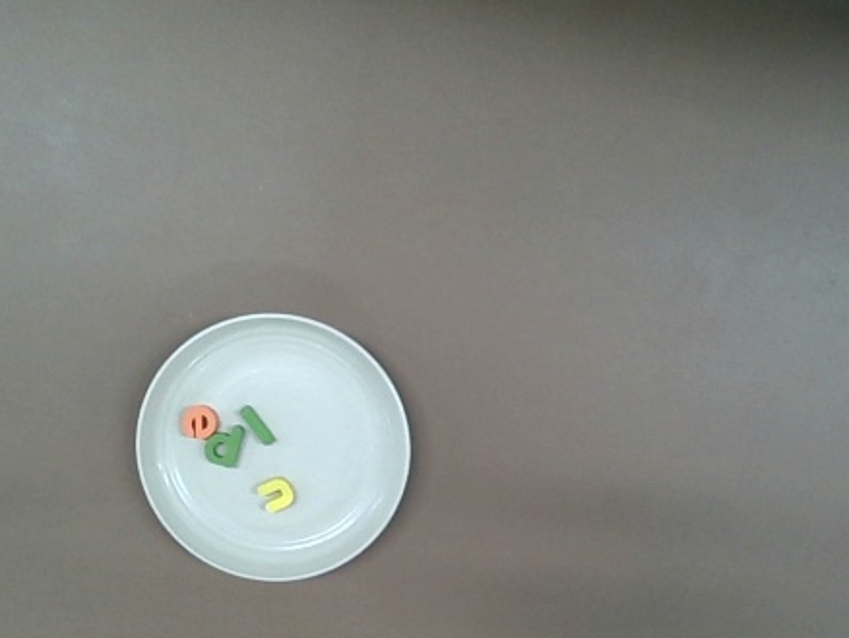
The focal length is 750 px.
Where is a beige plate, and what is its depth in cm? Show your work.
Position in the image: (359, 509)
Endpoints: (136, 447), (409, 447)
Apparent size = 409 - 136 = 273 px
Physical size ≈ 19.9 cm
Distance from the camera = focal length · physical size / apparent size = 750 · 19.9 / 273 = 54.7 cm
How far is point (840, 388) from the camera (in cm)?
57.5
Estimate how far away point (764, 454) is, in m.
0.582
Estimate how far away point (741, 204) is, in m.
0.550
